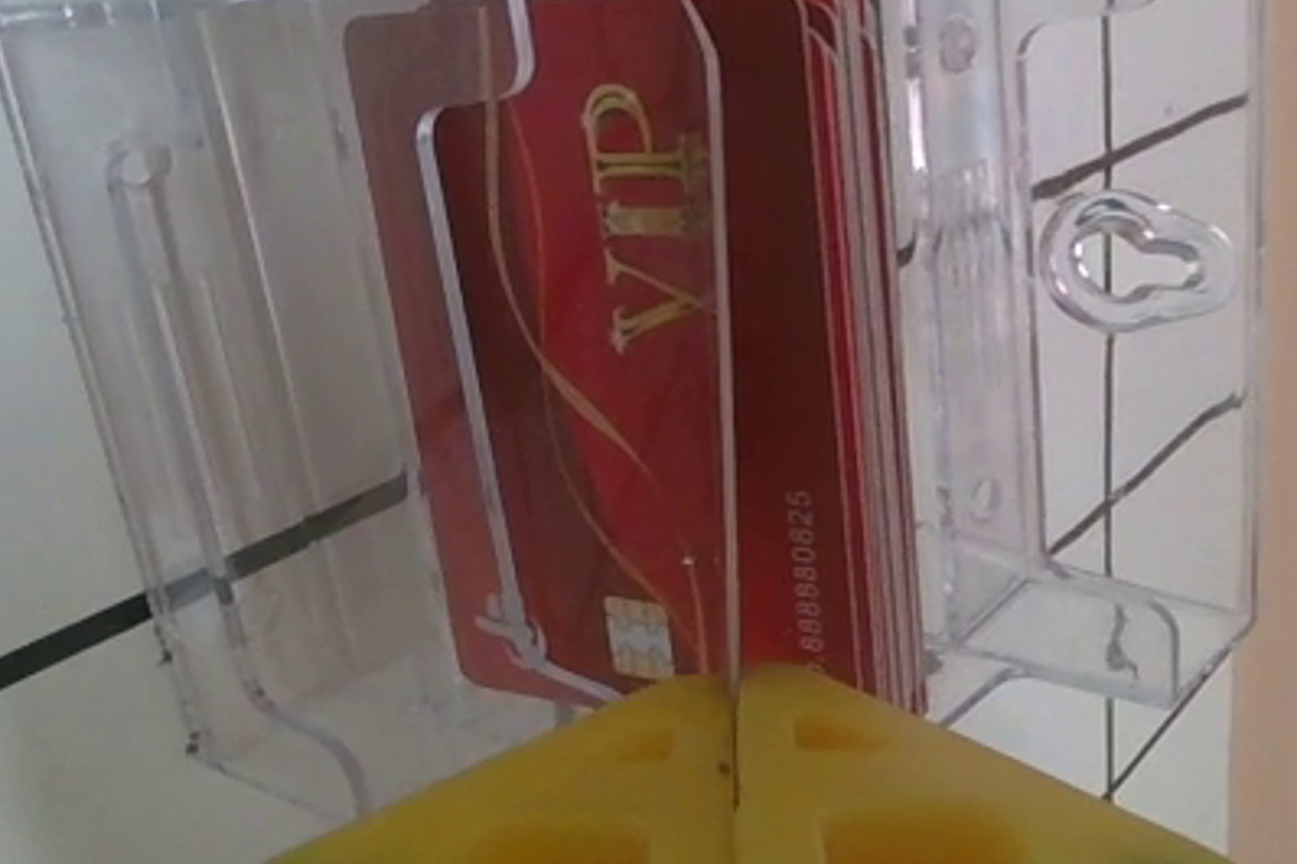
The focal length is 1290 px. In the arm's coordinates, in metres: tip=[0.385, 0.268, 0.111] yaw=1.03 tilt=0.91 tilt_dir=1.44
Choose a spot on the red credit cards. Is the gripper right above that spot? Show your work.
Red credit cards: pixel (611, 327)
Where the gripper would land: (130, 494)
Error right in the picture ≈ 0.029 m
Error up in the picture ≈ 0.022 m
Picture right, in the arm's axes = (cos(yaw), sin(yaw)) = (cos(1.03), sin(1.03)) = (0.515, 0.857)
Picture up, in the arm's axes = (-sin(yaw), cos(yaw)) = (-0.857, 0.515)
Move = error right · picture right + error up · picture up = 0.029 · (0.515, 0.857) + 0.022 · (-0.857, 0.515) = (-0.004, 0.036) m
New position = tip + move = (0.385, 0.268) + (-0.004, 0.036) = (0.381, 0.304) m
Distance to move = √((-0.004)² + 0.036²) = 0.036 m
Lined up (within 0.02 m)? 0.036 ≥ 0.02, so no
